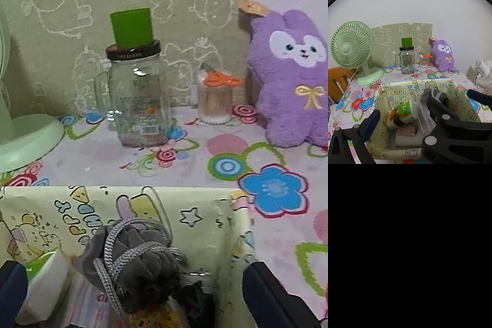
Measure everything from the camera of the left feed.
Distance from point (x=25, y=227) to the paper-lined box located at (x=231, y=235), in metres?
Around 0.153 m.

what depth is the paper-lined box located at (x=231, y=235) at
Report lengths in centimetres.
Around 16.1 cm.

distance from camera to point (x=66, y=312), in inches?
Around 5.9 in.

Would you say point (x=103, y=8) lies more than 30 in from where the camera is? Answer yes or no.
No.

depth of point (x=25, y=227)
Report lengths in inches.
Around 8.1 in.

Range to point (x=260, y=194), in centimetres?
Around 30.9 cm.

